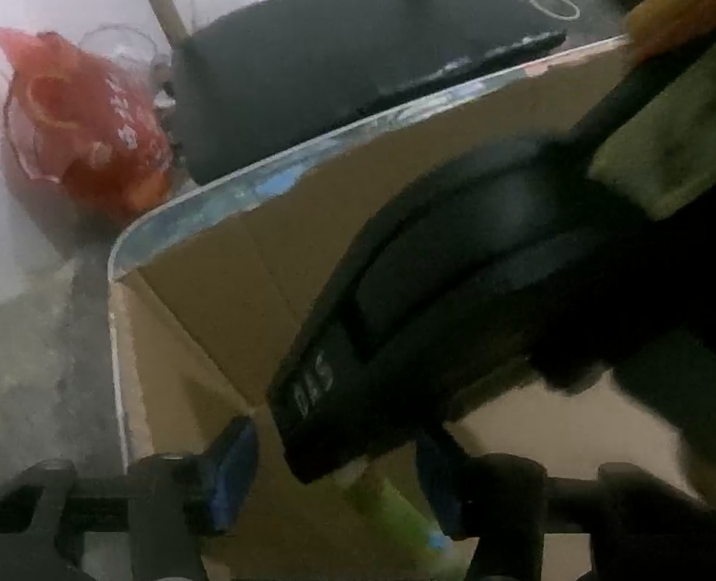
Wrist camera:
How much farther than the black-seated wooden chair at pixel (336, 26) is the red plastic bag at pixel (79, 128) from the camera? Use centimeters. Format: JSON
=> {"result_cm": 23.1}
camera to the open cardboard box at pixel (219, 297) distance pls
Use centimeters. Format: JSON
=> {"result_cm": 21.0}
Please compare the spot at (84, 265) and the spot at (206, 105) and say which is nearer to the camera. Format: JSON
=> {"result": "spot at (206, 105)"}
Find the distance between the spot at (84, 265) and the red plastic bag at pixel (79, 128). Use centimeters. Format: JSON
=> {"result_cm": 32.8}
Let me know whether the spot at (210, 367) is farther from the camera than 9cm. Format: JSON
=> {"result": true}
How much extra depth does the spot at (65, 239) have over the spot at (565, 86)? Use centimeters. Format: JSON
=> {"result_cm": 82.2}
distance camera the spot at (48, 477)
Use centimeters. Format: JSON
=> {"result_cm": 8.4}
What's the camera's distance to the spot at (607, 430)? Use centimeters. Format: JSON
=> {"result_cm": 22.2}
